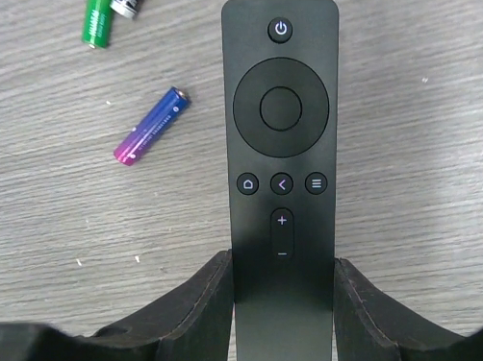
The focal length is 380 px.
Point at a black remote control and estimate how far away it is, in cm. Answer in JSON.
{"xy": [280, 39], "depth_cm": 11.8}
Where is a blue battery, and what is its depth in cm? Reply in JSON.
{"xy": [175, 102], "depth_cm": 16.5}
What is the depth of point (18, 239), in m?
0.203
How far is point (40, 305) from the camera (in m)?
0.208
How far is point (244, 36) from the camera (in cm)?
11.8
